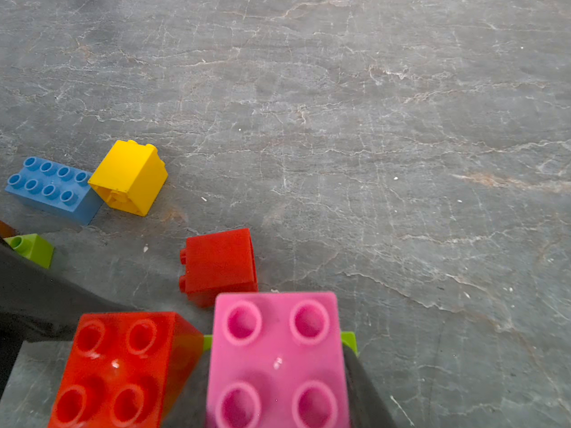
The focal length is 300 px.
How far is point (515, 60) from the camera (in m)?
0.303
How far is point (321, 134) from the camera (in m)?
0.263
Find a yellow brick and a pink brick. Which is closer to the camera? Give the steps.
Yellow brick: pixel (128, 178), depth: about 20.8 cm
Pink brick: pixel (274, 367), depth: about 6.9 cm
Compare the depths: 6.9 < 20.8
Answer: pink brick
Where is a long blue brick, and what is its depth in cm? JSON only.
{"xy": [51, 186], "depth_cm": 22.0}
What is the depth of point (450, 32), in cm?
33.3
